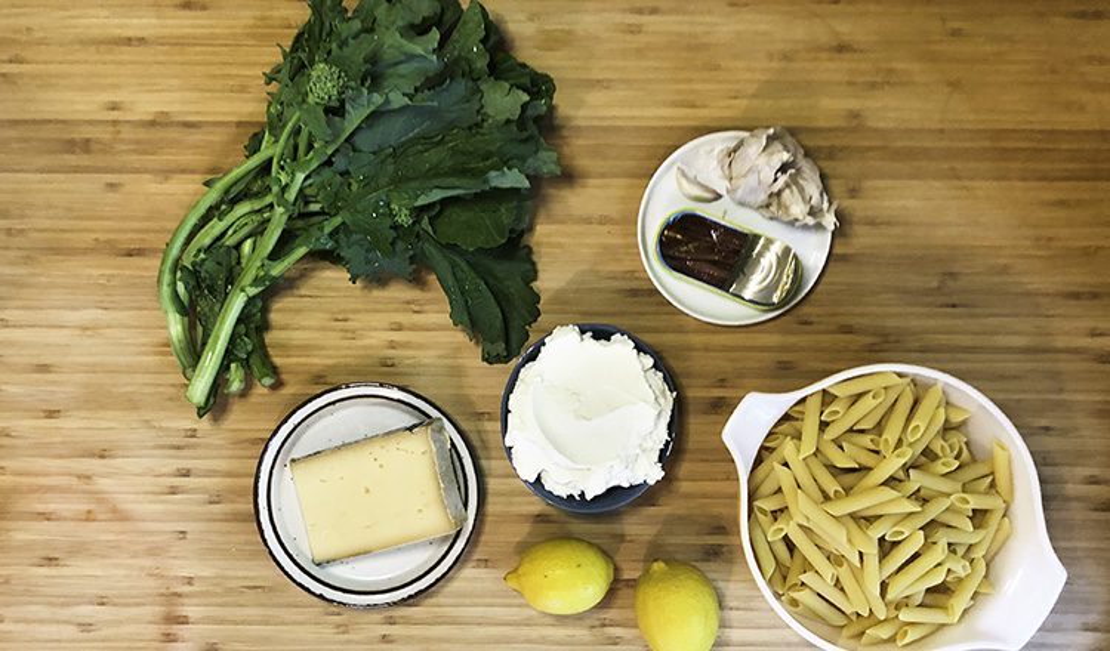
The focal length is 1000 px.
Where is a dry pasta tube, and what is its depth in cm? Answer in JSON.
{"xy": [865, 383], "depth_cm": 66.4}
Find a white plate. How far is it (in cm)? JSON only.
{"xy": [338, 431], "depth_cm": 72.5}
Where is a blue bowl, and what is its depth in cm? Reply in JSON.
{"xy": [614, 491], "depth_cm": 69.3}
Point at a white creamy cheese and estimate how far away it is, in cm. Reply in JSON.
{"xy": [588, 415], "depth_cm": 66.4}
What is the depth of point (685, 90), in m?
0.737
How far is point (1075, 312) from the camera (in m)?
0.728
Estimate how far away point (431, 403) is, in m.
0.712
